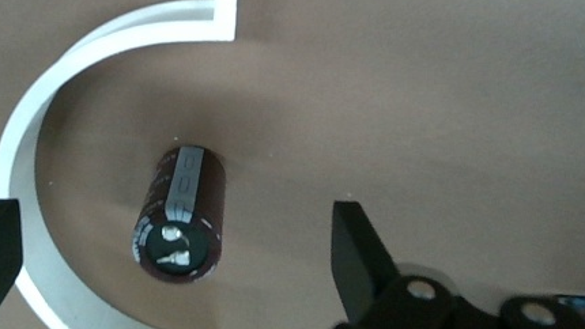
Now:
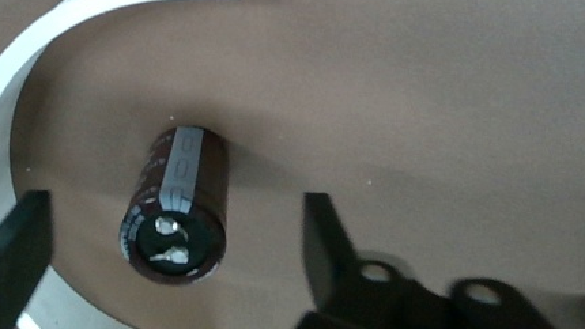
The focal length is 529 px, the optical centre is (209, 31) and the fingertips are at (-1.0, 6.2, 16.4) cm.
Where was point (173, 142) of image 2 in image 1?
[177, 160]
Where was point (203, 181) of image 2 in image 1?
[202, 195]
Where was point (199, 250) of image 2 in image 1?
[199, 254]
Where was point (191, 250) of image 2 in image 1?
[192, 253]
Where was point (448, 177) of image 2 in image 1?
[418, 190]
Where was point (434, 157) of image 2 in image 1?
[405, 172]
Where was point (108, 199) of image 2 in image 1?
[120, 209]
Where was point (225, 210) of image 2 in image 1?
[221, 219]
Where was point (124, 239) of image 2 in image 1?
[135, 245]
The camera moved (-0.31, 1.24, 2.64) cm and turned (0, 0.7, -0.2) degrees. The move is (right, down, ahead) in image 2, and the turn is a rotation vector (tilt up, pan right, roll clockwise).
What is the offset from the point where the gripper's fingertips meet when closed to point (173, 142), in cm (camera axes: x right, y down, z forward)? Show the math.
Match in image 1: (177, 160)
Lens distortion: small
With the camera's turn undone = (177, 160) rotated by (0, -0.7, 0.2) degrees = (170, 160)
Disparity in y = 160 - 142 = 18 px
Pixels from centre = 160 - 31 = 129 px
Depth = (focal length * move down - pixels from centre * move ahead) / disparity = (529 * 1.24 - 129 * 2.64) / 18 = (655.96 - 340.56) / 18 = 315.4 / 18 = 17.5 cm
Right of the camera = (x - centre x) * depth / focal length = (173 - 209) * 17.5 / 529 = -1.2 cm
Down from the camera = (y - centre y) * depth / focal length = (142 - 31) * 17.5 / 529 = 3.7 cm
From the fingertips = (right, down, depth) - fingertips = (-1.2, 3.7, 17.5) - (-1.0, 6.2, 16.4) = (-0.2, -2.5, 1.1) cm
Between the fingers? no
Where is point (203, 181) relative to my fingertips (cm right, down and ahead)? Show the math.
Match in image 1: (202, 195)
Lens distortion: small
With the camera's turn undone = (202, 195) rotated by (0, -0.7, 0.2) degrees = (195, 195)
Disparity in y = 195 - 181 = 14 px
Pixels from centre = 195 - 31 = 164 px
Depth = (focal length * move down - pixels from centre * move ahead) / disparity = (529 * 1.24 - 164 * 2.64) / 14 = (655.96 - 432.96) / 14 = 223 / 14 = 15.9 cm
Right of the camera = (x - centre x) * depth / focal length = (203 - 209) * 15.9 / 529 = -0.2 cm
Down from the camera = (y - centre y) * depth / focal length = (181 - 31) * 15.9 / 529 = 4.5 cm
From the fingertips = (right, down, depth) - fingertips = (-0.2, 4.5, 15.9) - (-1.0, 6.2, 16.4) = (0.8, -1.7, -0.5) cm
Between the fingers? maybe
